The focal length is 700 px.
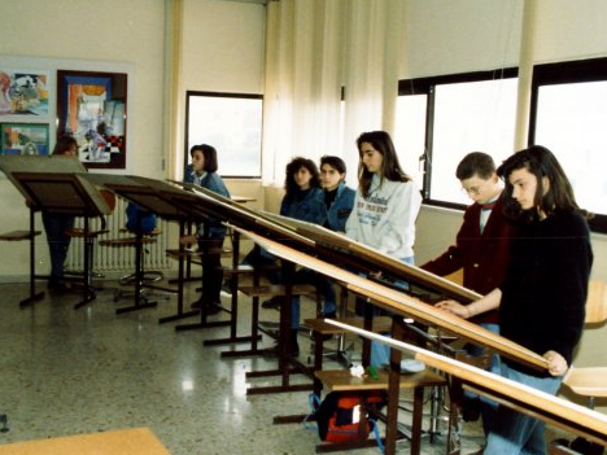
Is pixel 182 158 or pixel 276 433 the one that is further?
pixel 182 158

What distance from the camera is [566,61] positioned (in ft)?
13.4

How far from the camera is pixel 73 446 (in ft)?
5.42

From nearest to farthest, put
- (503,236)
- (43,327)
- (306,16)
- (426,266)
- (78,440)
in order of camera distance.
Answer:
(78,440) < (503,236) < (426,266) < (43,327) < (306,16)

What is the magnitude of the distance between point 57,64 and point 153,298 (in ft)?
8.95

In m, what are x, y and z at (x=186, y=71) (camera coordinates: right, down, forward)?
(-1.31, -1.74, 7.74)

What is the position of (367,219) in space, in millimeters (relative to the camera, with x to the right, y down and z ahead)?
(379, -46, 4164)

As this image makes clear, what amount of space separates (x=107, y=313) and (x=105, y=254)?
66.5 inches

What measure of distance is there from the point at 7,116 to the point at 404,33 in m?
4.20

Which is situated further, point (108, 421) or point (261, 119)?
point (261, 119)

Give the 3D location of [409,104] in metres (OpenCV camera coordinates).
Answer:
(0.86, -1.00, 5.73)

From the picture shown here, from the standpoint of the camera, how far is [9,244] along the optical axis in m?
7.22

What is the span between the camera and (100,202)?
5518mm

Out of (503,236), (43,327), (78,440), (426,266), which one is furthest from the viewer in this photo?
(43,327)

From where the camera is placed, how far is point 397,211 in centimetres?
398

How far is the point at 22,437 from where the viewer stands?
340cm

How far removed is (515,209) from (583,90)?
1834 mm

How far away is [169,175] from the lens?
7.77 m

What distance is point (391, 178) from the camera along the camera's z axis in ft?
13.4

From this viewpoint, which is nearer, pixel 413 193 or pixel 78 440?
pixel 78 440

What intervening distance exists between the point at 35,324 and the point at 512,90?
4009 millimetres

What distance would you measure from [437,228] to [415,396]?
8.40 ft

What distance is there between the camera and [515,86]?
4.54 m
